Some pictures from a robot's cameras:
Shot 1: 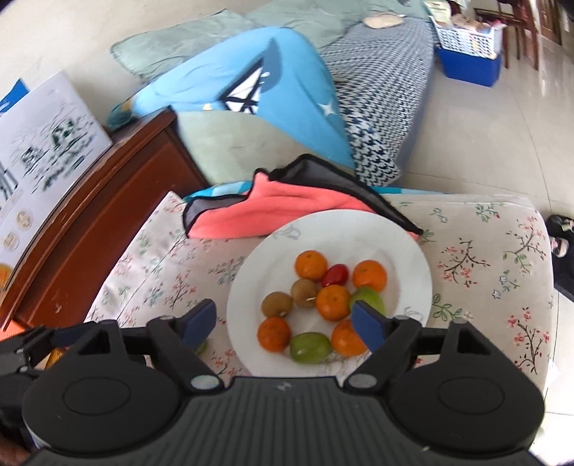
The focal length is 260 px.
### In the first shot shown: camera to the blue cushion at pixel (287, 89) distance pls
I'd say 11.5in.

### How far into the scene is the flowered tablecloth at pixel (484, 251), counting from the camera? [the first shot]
8.5in or so.

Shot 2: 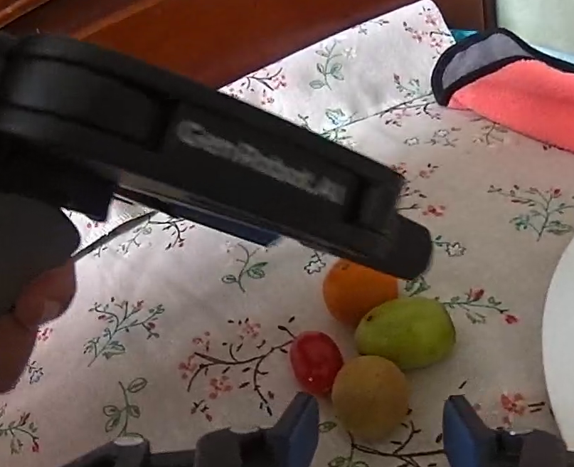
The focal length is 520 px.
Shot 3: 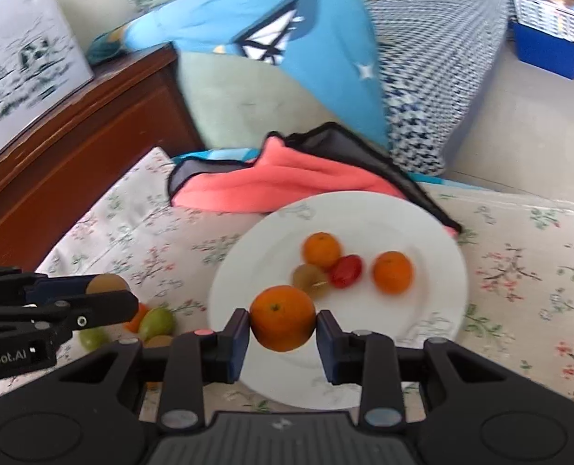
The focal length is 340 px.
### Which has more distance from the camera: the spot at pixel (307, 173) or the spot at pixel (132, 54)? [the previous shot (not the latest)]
The farther one is the spot at pixel (132, 54).

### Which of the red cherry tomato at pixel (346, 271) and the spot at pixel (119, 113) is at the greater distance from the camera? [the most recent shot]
The spot at pixel (119, 113) is the farther one.

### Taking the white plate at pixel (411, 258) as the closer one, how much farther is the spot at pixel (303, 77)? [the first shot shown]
Approximately 1.8in.

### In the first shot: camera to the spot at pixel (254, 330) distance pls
Around 9.9in.

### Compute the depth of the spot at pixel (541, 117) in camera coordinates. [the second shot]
That's 10.8in.

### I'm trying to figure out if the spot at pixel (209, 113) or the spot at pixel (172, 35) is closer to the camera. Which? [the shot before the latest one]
Closer: the spot at pixel (209, 113)

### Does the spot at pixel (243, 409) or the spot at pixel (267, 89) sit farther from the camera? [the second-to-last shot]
The spot at pixel (267, 89), it's more distant.

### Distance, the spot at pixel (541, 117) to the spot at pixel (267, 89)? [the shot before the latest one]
That's roughly 7.0in.

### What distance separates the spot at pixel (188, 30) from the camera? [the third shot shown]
15.7in or so.

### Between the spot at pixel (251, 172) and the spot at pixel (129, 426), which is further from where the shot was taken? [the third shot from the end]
The farther one is the spot at pixel (251, 172).

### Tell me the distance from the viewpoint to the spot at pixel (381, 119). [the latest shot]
Looks like 14.5in.

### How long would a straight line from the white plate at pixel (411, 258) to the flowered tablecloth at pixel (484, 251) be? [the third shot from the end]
Estimated: 3.3in.

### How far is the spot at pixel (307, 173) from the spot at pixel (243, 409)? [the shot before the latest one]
Just about 5.0in.

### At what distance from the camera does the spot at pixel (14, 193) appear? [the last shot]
Its depth is about 13.0in.

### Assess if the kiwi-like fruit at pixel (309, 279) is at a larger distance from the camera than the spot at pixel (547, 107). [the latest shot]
No

